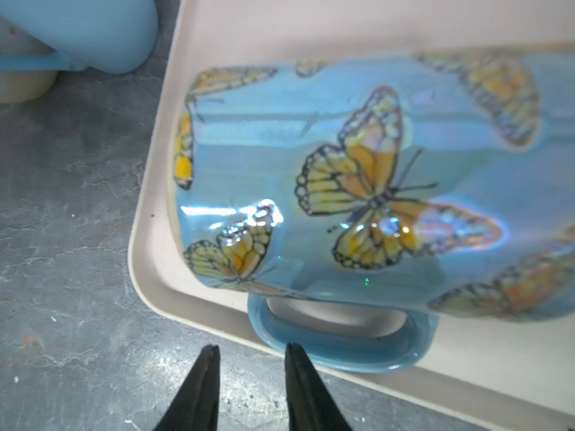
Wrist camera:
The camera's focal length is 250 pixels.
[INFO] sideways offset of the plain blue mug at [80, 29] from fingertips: Left: 89 millimetres
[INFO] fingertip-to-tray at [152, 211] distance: 106 millimetres
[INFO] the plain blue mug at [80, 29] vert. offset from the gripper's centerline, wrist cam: Up: 112 millimetres
